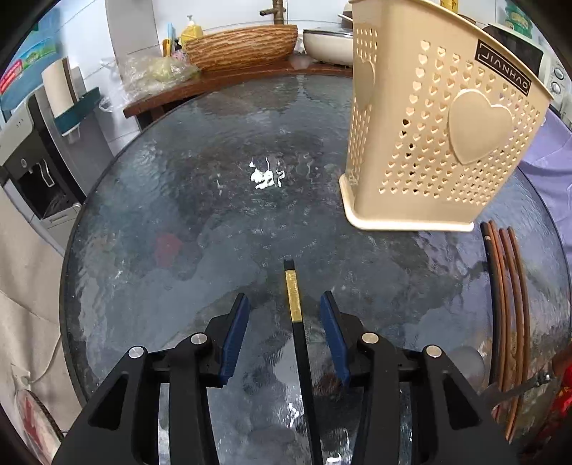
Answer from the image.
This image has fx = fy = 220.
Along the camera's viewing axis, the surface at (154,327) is 122mm out.
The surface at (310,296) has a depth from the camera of 133mm.
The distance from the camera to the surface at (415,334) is 113mm.
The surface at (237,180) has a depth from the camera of 198mm.
